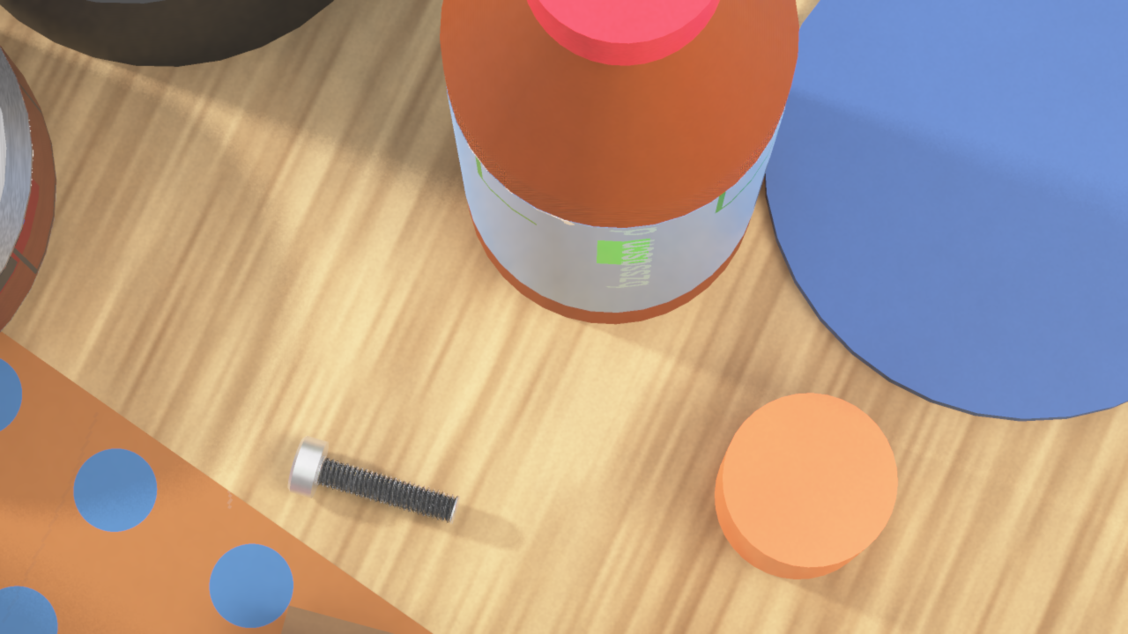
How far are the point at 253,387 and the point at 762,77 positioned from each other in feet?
0.523

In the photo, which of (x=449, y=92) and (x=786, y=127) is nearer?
(x=449, y=92)

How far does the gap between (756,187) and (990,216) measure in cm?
7.8

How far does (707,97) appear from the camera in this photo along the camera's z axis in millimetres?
450

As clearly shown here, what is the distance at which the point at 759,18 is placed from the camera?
455mm

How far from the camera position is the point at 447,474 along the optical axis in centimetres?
57.7

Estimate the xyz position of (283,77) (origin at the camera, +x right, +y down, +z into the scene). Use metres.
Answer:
(-0.056, -0.048, 0.590)

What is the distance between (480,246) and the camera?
584 millimetres

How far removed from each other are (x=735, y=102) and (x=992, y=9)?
14.6 cm

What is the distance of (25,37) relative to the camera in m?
0.591

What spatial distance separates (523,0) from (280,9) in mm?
141

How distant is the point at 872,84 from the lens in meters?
0.585

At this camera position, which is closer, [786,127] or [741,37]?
[741,37]

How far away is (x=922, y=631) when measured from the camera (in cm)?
57.2

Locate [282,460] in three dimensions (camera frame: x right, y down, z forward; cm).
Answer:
(-5.5, 2.8, 57.8)

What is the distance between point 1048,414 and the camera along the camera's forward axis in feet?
1.885
